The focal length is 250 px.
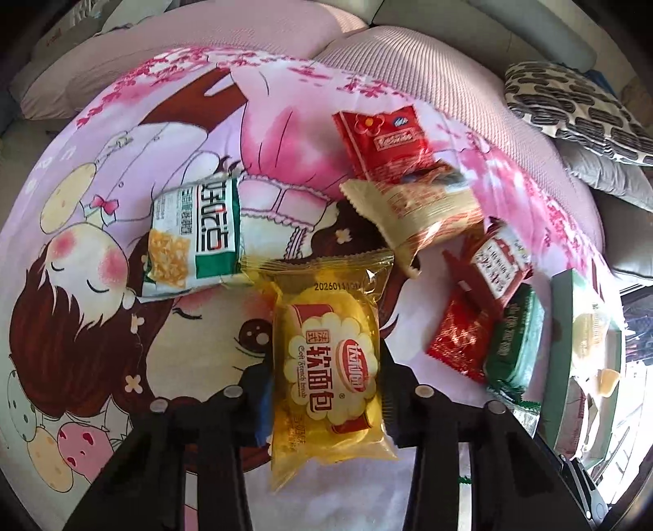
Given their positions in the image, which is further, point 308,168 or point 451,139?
point 451,139

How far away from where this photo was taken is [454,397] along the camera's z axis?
13.8 centimetres

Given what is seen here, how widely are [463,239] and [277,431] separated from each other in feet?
0.581

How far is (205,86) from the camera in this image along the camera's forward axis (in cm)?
16.3

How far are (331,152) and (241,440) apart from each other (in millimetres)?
181

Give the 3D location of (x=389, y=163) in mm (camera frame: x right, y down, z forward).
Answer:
(42, -79, 151)

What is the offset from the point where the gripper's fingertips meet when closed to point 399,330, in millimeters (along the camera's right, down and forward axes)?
(44, -6, 13)

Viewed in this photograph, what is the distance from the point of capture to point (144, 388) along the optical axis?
10.5 centimetres

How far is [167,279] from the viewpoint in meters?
0.106

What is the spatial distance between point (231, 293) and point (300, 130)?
131mm

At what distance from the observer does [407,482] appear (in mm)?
116

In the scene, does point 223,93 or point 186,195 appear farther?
point 223,93

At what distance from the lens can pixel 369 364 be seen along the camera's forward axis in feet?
0.306

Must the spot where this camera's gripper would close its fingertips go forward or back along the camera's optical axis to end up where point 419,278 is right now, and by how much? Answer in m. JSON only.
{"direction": "forward", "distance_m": 0.025}

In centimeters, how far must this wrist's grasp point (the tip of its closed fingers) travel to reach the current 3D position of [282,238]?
6.7

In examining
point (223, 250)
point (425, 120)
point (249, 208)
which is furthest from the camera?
point (425, 120)

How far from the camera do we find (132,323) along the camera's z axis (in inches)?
4.51

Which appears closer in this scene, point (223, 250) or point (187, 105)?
point (223, 250)

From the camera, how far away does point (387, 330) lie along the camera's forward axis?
14.3 cm

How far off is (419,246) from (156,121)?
0.220 m

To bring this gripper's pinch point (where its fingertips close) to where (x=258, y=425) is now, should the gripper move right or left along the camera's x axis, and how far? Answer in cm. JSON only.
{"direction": "left", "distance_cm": 2.1}

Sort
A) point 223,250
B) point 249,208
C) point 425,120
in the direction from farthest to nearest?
point 425,120 → point 249,208 → point 223,250

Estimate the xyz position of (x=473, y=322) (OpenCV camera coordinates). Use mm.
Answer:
(100, 27, 148)

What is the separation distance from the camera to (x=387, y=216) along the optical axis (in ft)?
0.422

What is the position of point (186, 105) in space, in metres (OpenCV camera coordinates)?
(-0.119, -0.150, 0.150)

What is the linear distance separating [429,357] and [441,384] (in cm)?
2.1

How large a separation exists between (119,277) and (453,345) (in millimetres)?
217
